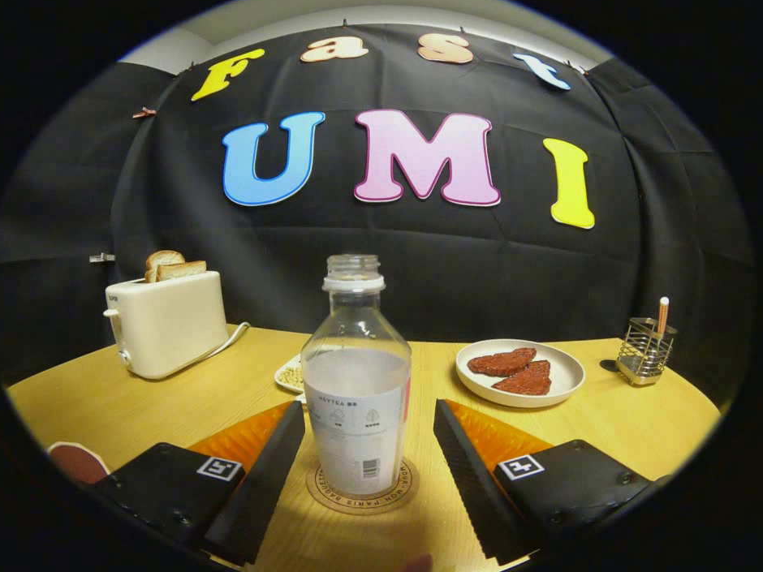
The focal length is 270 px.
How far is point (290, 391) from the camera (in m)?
0.307
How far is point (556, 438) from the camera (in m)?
0.186
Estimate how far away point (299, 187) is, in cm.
57.8
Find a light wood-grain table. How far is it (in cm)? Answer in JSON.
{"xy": [173, 408], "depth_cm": 24.2}
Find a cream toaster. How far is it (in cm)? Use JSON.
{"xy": [167, 323], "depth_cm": 31.5}
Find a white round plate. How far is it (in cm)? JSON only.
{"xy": [562, 384], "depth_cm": 28.2}
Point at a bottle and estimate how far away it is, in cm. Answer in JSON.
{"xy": [356, 380], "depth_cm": 11.1}
